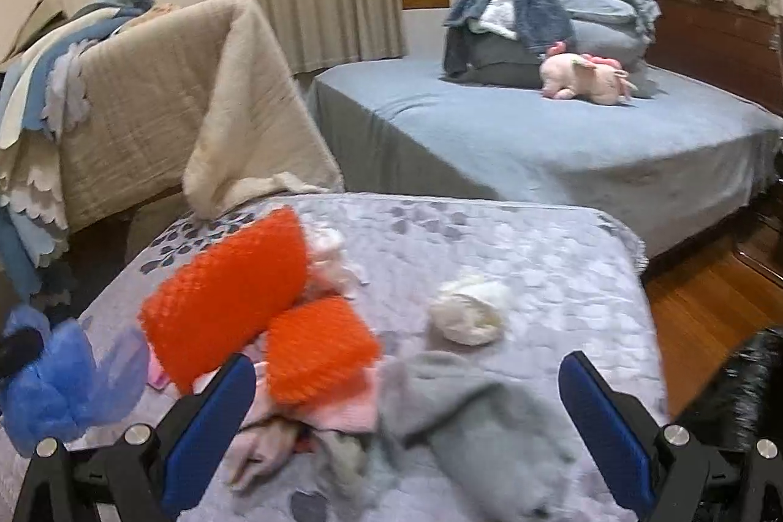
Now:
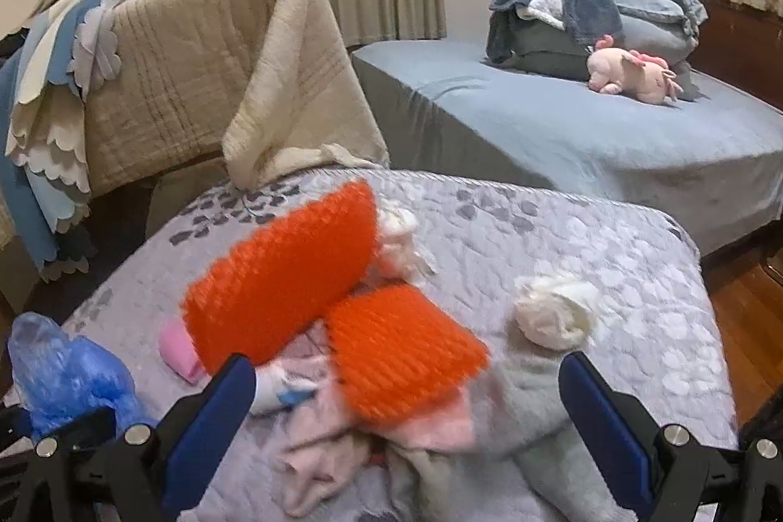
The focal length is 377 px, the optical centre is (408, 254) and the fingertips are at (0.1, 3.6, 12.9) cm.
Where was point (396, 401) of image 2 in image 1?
[303, 388]
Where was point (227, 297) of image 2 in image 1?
[175, 313]
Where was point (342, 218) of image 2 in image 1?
[272, 240]
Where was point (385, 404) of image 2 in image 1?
[296, 391]
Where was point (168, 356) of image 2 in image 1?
[139, 368]
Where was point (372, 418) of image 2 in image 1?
[287, 404]
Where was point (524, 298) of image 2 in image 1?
[436, 299]
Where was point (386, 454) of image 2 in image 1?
[310, 439]
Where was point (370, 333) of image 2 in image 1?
[294, 336]
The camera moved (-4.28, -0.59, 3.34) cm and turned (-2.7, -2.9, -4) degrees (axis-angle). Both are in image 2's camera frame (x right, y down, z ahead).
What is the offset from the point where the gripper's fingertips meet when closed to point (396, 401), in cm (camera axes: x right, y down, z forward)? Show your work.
Match in image 1: (303, 388)
Lens distortion: too large to triangulate
Depth by eye ~ 14.8 cm
Right of the camera ~ -0.5 cm
Down from the camera ~ 6.1 cm
From the fingertips = (right, down, depth) - fingertips = (-0.5, 6.1, 14.8) - (0.1, 3.6, 12.9) = (-0.6, 2.5, 1.9) cm
Is that point where the fingertips would close? no
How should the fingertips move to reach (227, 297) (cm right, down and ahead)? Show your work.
Match in image 1: (175, 313)
Lens distortion: too large to triangulate
Depth by eye ~ 15.8 cm
Right of the camera ~ -8.3 cm
Down from the camera ~ 2.0 cm
From the fingertips = (right, down, depth) - fingertips = (-8.3, 2.0, 15.8) - (0.1, 3.6, 12.9) = (-8.4, -1.6, 2.9) cm
Is that point where the fingertips would close? no
